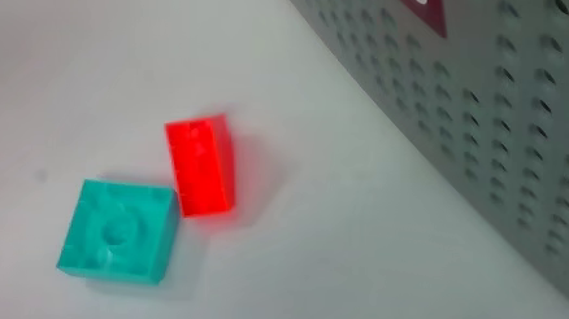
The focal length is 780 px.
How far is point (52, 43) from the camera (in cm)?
30.2
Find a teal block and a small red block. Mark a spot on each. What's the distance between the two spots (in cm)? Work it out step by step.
Teal block: pixel (117, 231), depth ≈ 25.4 cm
Small red block: pixel (202, 165), depth ≈ 25.3 cm
Offset in the image plane ≈ 3.4 cm
Depth offset = 25.4 - 25.3 = 0.1 cm
Total distance = sqrt(offset in the image plane^2 + depth offset^2) = sqrt(3.4^2 + 0.1^2) = 3.4 cm
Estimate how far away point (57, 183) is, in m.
0.277
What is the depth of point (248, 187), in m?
0.267
